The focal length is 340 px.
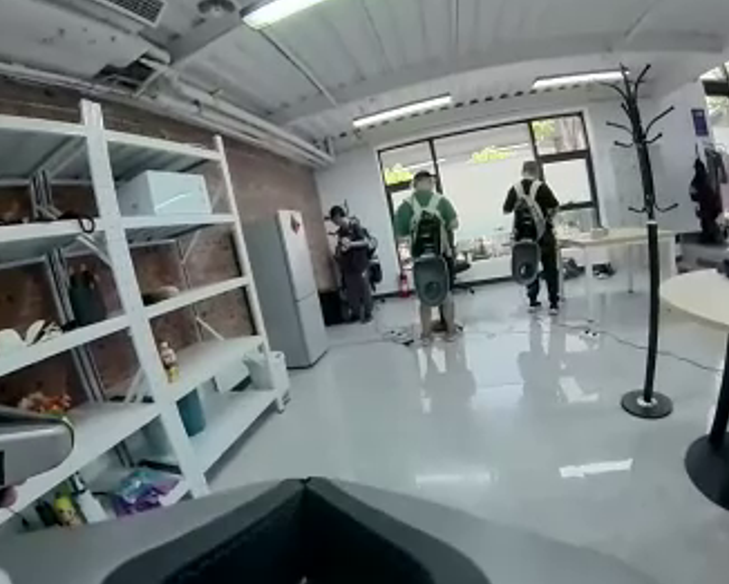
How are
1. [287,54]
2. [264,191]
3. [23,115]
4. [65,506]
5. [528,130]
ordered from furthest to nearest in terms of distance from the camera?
[528,130]
[264,191]
[287,54]
[23,115]
[65,506]

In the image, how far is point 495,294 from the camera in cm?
463.5

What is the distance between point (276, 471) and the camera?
1.513 m

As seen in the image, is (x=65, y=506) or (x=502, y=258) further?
(x=502, y=258)

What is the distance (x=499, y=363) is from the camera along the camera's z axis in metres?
2.395

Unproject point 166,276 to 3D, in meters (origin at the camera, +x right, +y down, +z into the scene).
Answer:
(-1.363, -0.136, 2.103)

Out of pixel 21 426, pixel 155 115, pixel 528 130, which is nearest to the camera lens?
pixel 21 426

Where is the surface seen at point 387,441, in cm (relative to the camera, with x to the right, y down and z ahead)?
(13.9, 77.9, 167.0)

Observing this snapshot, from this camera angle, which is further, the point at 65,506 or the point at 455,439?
the point at 455,439

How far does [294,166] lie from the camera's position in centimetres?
478.4

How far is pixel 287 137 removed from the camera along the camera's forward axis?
12.199 feet

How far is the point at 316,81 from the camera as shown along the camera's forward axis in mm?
2989

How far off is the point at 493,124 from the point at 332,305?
11.858 feet

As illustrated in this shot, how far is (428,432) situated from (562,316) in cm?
225.1

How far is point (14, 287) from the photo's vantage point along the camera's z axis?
3.587ft

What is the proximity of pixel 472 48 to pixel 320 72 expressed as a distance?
1523 millimetres

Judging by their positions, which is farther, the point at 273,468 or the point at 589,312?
the point at 589,312

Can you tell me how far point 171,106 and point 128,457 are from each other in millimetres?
2367

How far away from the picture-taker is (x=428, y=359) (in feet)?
9.030

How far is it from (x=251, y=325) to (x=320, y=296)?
5.108ft

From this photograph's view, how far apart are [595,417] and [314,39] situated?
3.272 meters

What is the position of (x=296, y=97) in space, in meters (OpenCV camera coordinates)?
(-0.697, -2.188, 3.511)

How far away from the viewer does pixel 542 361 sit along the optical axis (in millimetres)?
2290
